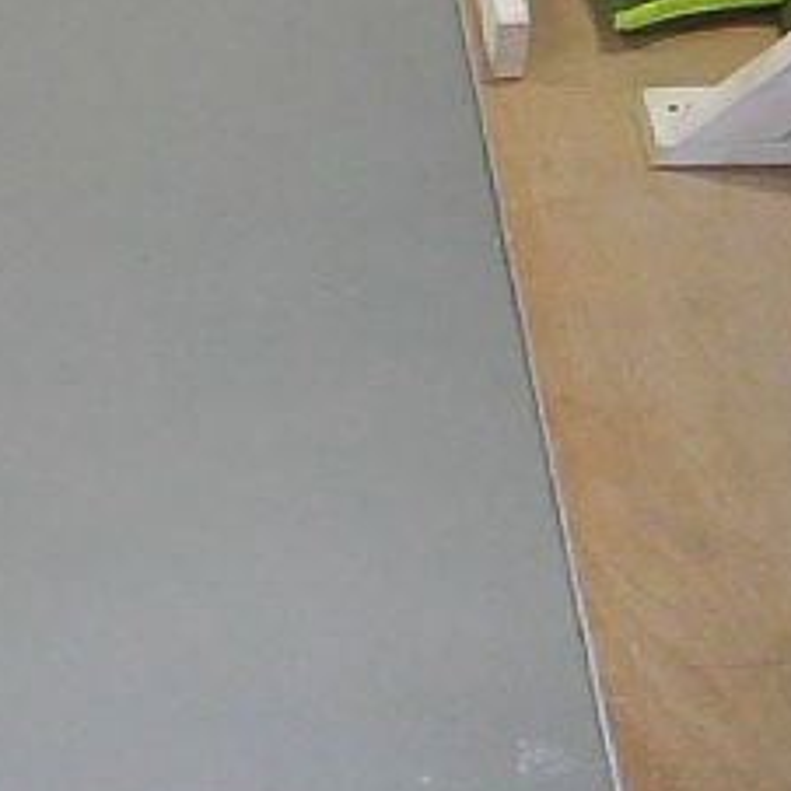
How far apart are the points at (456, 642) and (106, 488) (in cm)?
31.9
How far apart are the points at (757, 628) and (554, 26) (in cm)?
68.0
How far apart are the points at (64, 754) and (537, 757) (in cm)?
36.5
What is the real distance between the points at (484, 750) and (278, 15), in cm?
82.1
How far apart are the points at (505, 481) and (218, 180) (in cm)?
42.7
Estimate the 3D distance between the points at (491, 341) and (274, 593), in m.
0.320
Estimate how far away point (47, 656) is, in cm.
139.1
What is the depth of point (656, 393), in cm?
151.5
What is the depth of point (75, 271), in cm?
163.1
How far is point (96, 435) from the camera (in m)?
1.509
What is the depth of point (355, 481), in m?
1.474
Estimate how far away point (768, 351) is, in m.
1.546
